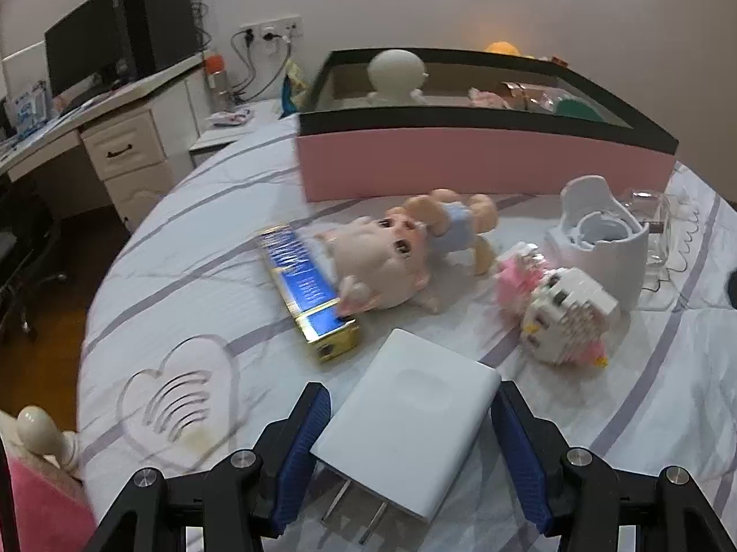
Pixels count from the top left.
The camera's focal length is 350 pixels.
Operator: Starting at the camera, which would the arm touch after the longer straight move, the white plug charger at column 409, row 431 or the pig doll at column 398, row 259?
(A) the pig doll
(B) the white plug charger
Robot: (A)
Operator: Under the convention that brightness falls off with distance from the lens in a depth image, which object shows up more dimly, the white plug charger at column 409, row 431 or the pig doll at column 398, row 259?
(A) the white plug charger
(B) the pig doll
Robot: (B)
